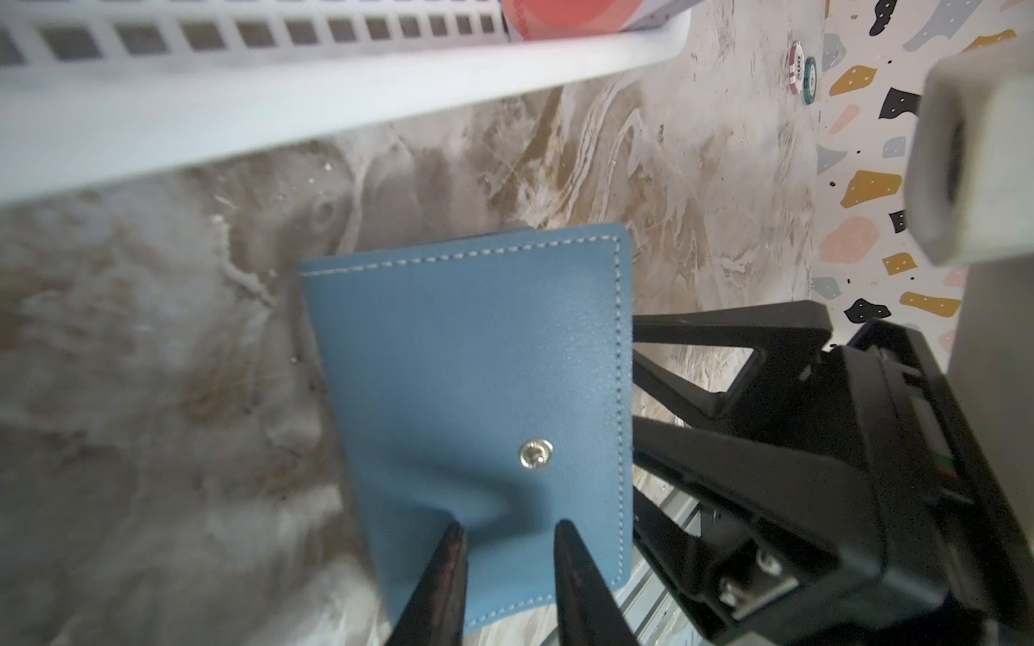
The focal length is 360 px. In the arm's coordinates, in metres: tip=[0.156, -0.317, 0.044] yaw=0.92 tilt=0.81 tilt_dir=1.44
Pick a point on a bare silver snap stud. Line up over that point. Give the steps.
Bare silver snap stud: pixel (536, 451)
Spot straight below the gripper: (496, 541)
Gap right in the picture: about 0.007 m
Gap up in the picture: about 0.024 m
Picture right, in the arm's axes = (cos(yaw), sin(yaw)) = (cos(0.92), sin(0.92)) = (0.606, 0.796)
Picture up, in the arm's axes = (-sin(yaw), cos(yaw)) = (-0.796, 0.606)
Move = gap right * picture right + gap up * picture up = 0.007 * (0.606, 0.796) + 0.024 * (-0.796, 0.606) = (-0.015, 0.020) m
New position = tip + move = (0.156, -0.317) + (-0.015, 0.020) = (0.141, -0.297) m
Length of the move = sqrt((-0.015)^2 + 0.020^2) = 0.025 m
Lined up to begin with (within 0.02 m)? 0.025 >= 0.02, so no
